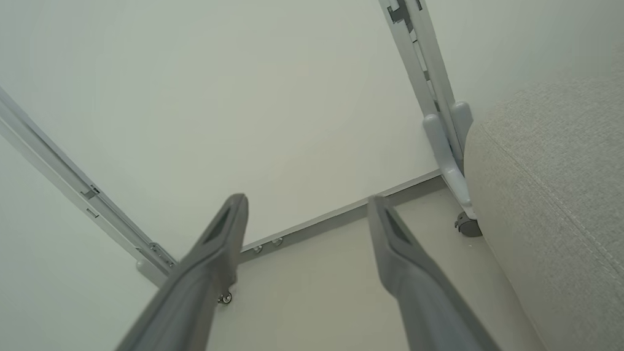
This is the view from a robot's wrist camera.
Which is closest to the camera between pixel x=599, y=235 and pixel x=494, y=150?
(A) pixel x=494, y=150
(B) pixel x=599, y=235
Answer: B
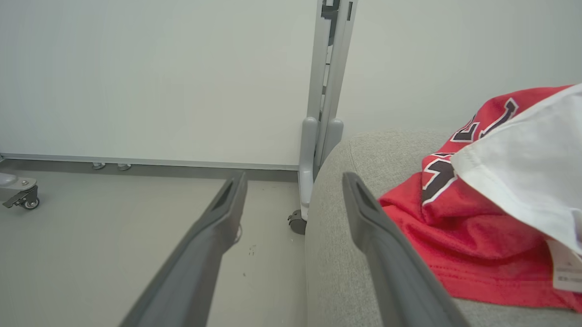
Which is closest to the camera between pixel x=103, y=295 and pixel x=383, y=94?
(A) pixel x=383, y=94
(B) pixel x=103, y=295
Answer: B
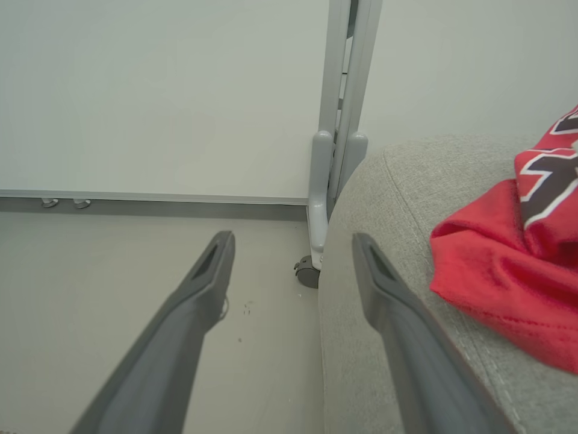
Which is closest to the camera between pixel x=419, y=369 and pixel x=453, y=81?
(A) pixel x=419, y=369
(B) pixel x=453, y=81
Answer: A
